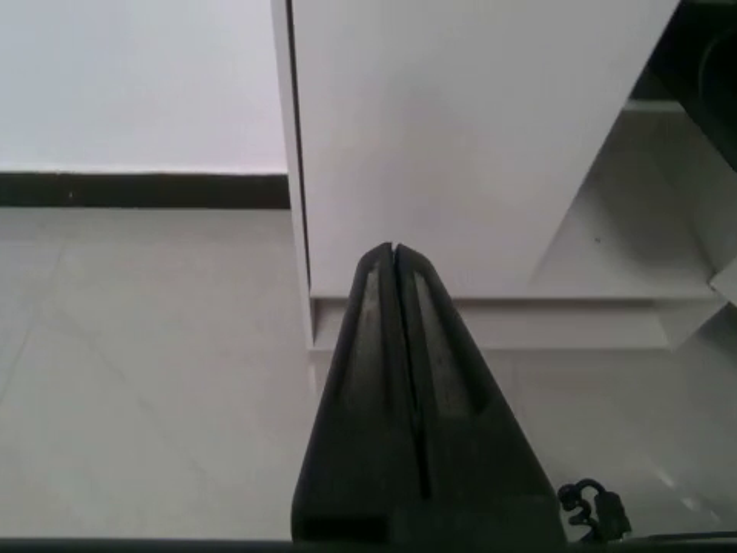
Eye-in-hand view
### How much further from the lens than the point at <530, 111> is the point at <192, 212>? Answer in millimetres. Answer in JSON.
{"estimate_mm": 332}

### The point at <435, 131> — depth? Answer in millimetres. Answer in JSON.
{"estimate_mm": 317}

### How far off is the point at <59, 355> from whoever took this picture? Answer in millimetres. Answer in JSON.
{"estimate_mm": 519}

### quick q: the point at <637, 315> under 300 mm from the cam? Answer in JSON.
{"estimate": false}

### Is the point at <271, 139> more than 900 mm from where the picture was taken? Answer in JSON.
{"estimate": false}

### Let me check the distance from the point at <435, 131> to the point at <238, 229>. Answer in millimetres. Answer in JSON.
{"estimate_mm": 377}

